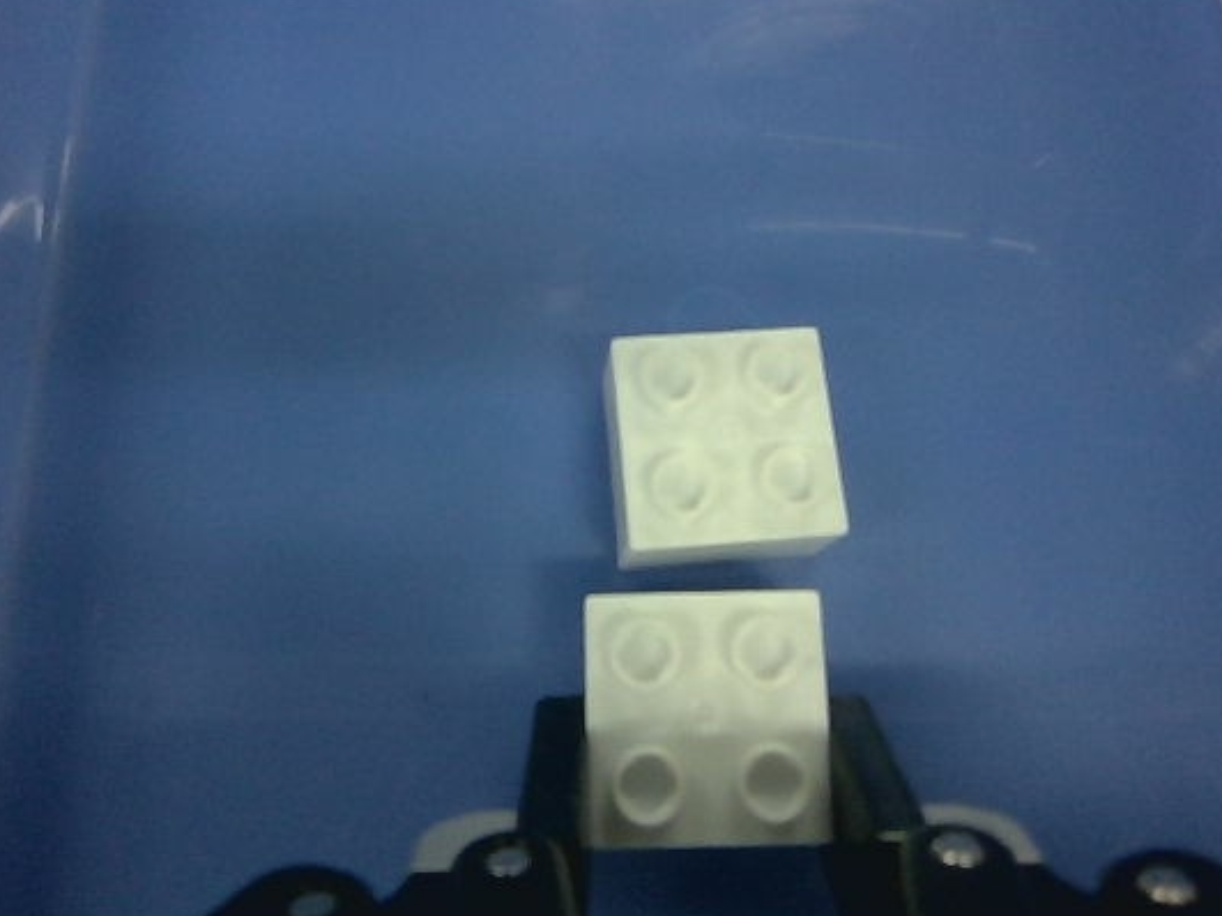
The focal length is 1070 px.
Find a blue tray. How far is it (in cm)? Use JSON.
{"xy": [298, 143], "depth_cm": 18.6}
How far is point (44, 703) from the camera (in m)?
0.154
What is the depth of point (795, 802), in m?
0.139
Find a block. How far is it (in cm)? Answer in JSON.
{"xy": [707, 684], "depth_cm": 14.4}
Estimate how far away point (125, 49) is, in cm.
18.9
